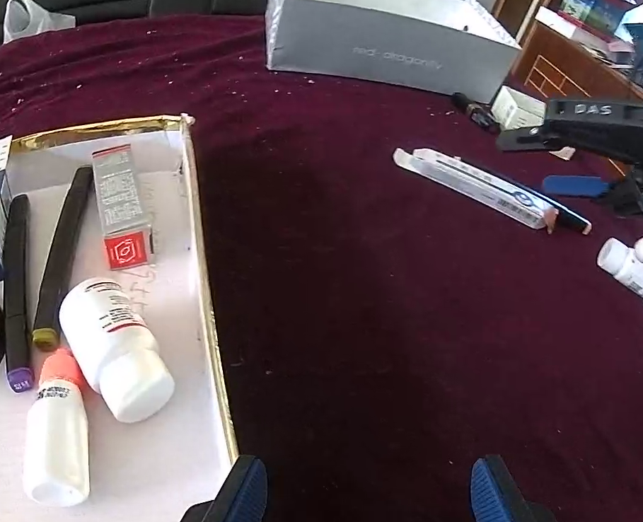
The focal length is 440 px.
* **pixel x=387, y=143 depth estimate:** 0.381 m
* **depth separation pixel x=35, y=460 to pixel x=450, y=225:** 0.188 m
* **pixel x=332, y=190 depth value:** 0.309 m
